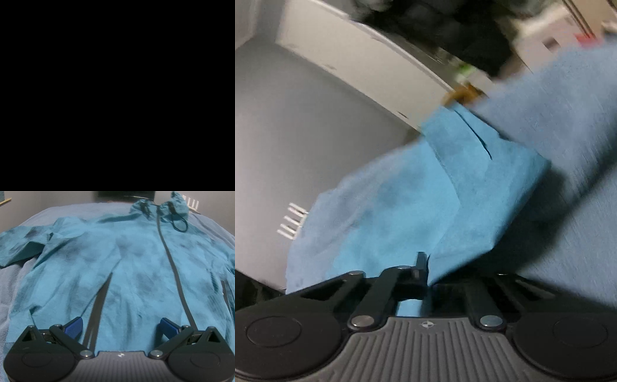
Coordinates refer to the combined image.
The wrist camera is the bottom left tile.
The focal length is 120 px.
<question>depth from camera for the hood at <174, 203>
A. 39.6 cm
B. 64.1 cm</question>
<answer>A</answer>
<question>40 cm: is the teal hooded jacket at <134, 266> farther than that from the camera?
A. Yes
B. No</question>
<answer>B</answer>
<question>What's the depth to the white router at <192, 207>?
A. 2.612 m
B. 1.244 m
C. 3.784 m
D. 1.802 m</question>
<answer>B</answer>
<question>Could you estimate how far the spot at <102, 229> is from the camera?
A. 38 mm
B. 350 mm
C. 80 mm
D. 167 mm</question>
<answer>B</answer>
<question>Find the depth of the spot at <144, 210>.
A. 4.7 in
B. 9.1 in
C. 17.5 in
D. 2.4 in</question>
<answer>C</answer>
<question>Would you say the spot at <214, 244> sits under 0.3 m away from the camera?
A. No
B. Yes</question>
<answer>A</answer>
